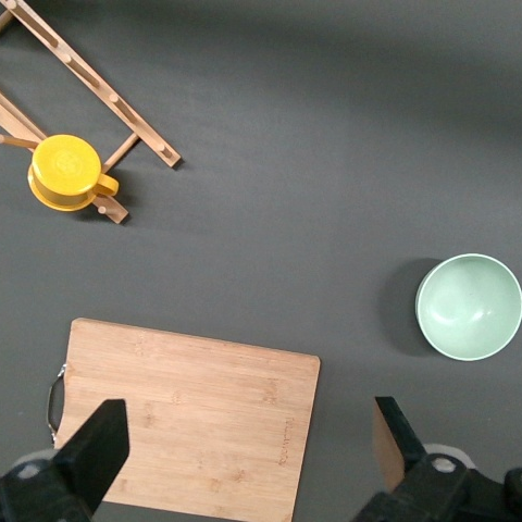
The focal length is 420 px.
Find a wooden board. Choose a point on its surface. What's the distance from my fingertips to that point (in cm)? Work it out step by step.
Where the fingertips would meet: at (251, 425), depth ≈ 16.4 cm
Wooden board: at (221, 410), depth ≈ 56.4 cm
Forward = object depth − fingertip depth = 56.4 − 16.4 = 40.0 cm
Right of the fingertips ≈ -6.6 cm
Down from the fingertips ≈ 13.2 cm
Total distance = √(forward² + right² + down²) = √(40.0² + (-6.6)² + 13.2²) = 42.6 cm
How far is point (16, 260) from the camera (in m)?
0.557
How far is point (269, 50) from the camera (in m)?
0.551
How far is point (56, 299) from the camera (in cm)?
56.2
